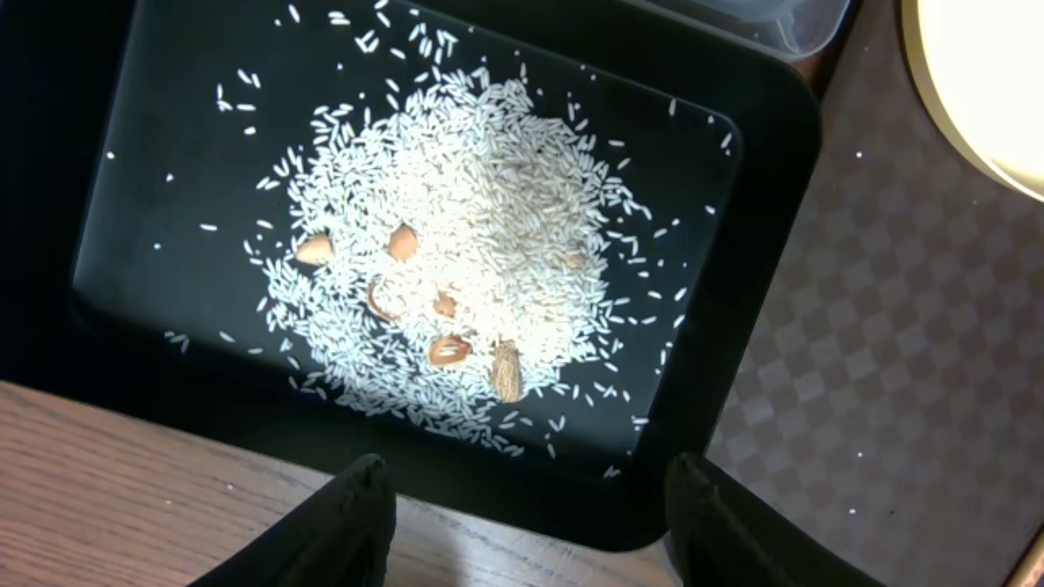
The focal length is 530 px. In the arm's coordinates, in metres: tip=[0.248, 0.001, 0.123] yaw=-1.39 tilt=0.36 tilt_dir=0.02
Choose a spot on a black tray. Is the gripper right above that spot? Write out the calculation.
Black tray: pixel (77, 349)
Spot straight below the gripper: (505, 344)
Offset right in the image ≈ -0.171 m
Offset up in the image ≈ -0.003 m
Image right, in the arm's axes = (cos(yaw), sin(yaw)) = (cos(-1.39), sin(-1.39)) = (0.180, -0.984)
Image up, in the arm's axes = (-sin(yaw), cos(yaw)) = (0.984, 0.180)
Move = offset right * image right + offset up * image up = -0.171 * (0.180, -0.984) + (-0.003) * (0.984, 0.180) = (-0.034, 0.168) m
Goal = tip + move = (0.248, 0.001) + (-0.034, 0.168) = (0.214, 0.169) m
Length of the move = sqrt((-0.034)^2 + 0.168^2) = 0.171 m
Lined up (within 0.02 m)? 0.171 >= 0.02, so no
